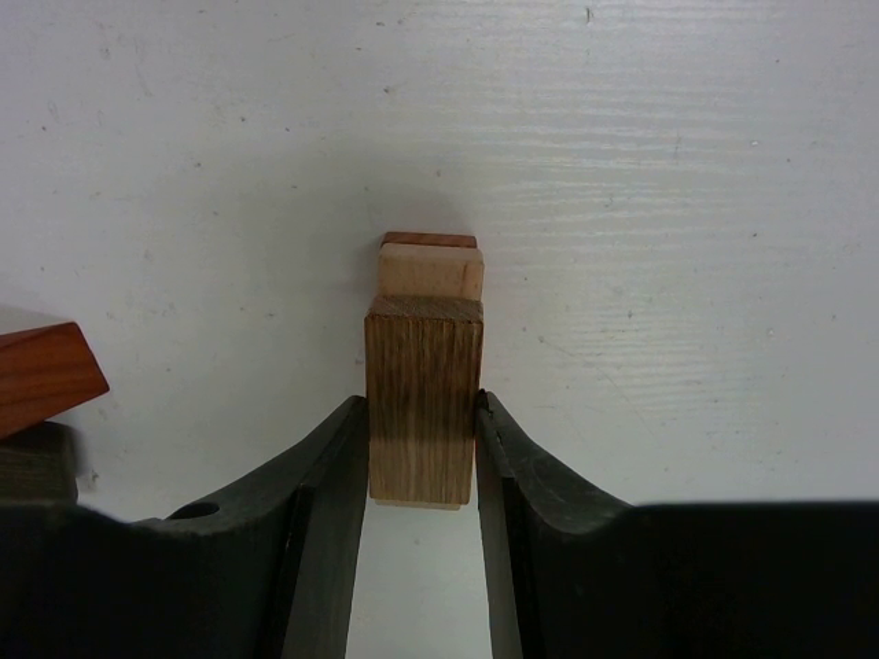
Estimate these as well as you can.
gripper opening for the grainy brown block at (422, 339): 0.028 m
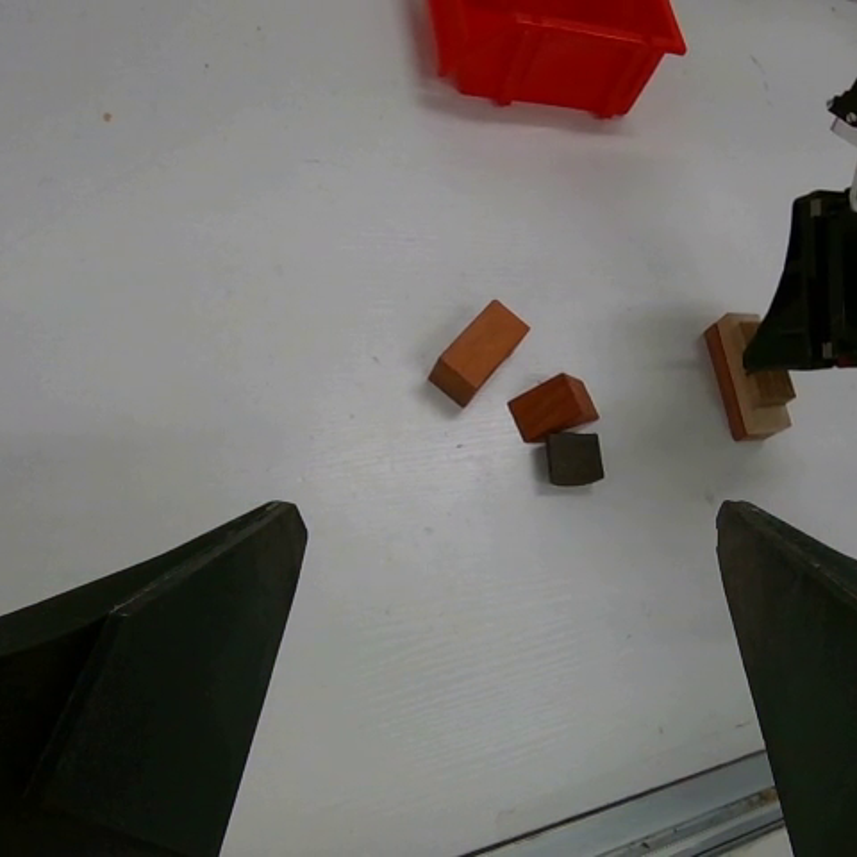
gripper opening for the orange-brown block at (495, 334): 0.029 m
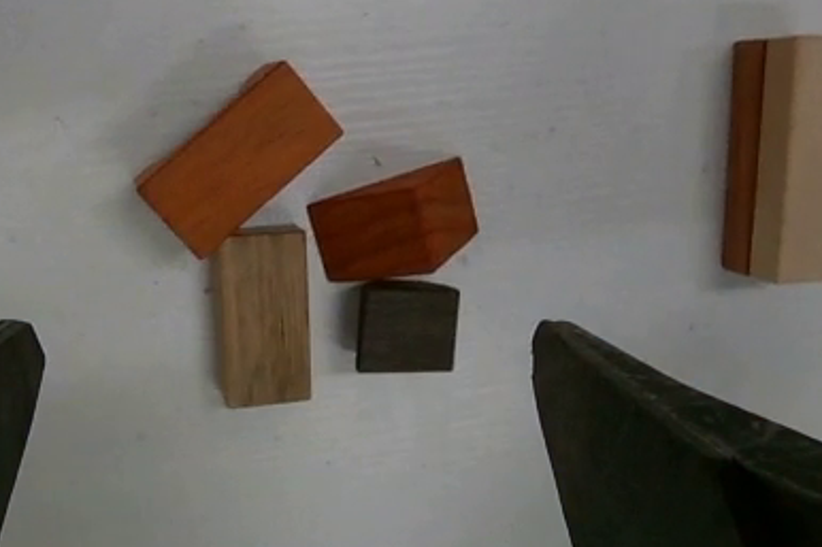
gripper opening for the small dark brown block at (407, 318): 0.035 m
